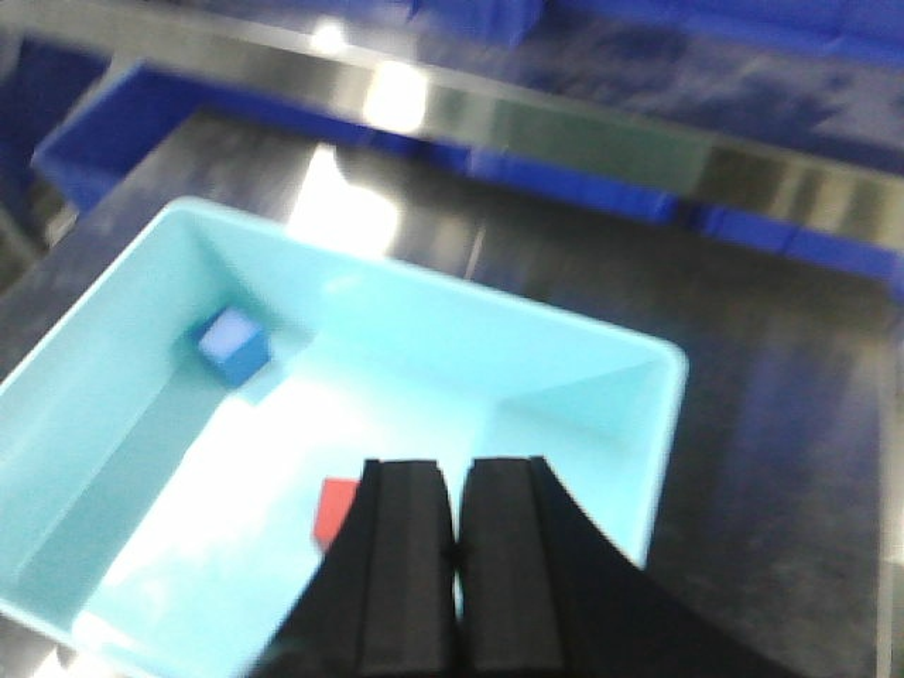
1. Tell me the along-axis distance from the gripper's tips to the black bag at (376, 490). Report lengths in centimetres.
No black bag in this image
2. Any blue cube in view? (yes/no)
Yes
